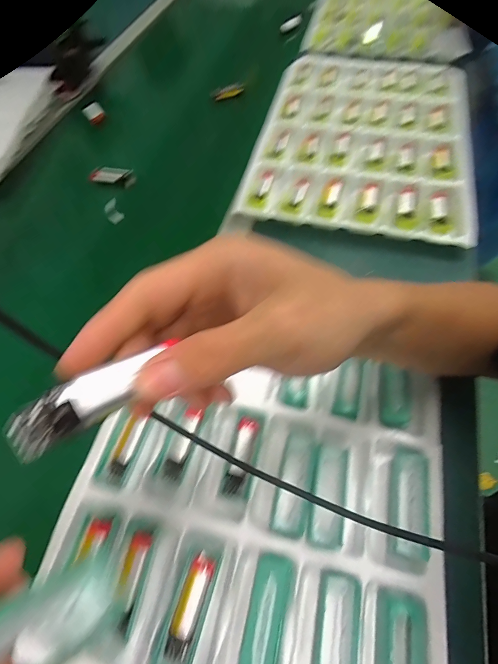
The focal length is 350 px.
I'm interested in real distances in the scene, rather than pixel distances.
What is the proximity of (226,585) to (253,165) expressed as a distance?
523 millimetres

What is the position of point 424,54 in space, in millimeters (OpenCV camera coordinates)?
(334, -529, 665)

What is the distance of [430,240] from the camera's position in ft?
1.468

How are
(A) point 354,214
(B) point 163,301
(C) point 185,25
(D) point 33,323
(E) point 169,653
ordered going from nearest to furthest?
(B) point 163,301 < (E) point 169,653 < (A) point 354,214 < (D) point 33,323 < (C) point 185,25

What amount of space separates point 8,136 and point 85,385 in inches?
25.40

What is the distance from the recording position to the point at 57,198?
0.606 meters

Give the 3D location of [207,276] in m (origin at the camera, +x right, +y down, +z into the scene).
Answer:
(-0.017, -0.023, 0.145)

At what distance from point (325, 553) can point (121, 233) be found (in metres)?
0.563

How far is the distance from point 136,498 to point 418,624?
0.243 m

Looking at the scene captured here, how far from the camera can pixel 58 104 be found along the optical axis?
66.1 centimetres

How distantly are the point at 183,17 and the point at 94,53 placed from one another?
0.593 m

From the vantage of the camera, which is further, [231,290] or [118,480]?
[118,480]

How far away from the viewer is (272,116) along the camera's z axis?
57.7 cm

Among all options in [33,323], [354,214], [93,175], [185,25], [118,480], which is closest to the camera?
[118,480]

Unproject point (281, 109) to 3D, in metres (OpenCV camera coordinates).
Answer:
(0.055, -0.382, 0.600)

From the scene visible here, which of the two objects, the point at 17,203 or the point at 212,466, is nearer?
the point at 212,466

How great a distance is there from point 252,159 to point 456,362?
16.66 inches

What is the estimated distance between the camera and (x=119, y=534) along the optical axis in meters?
0.299

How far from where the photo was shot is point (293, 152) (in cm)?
53.6

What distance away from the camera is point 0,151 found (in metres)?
0.555

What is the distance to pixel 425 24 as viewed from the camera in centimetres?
65.2

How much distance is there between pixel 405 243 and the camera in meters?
0.449

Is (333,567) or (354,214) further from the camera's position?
(354,214)
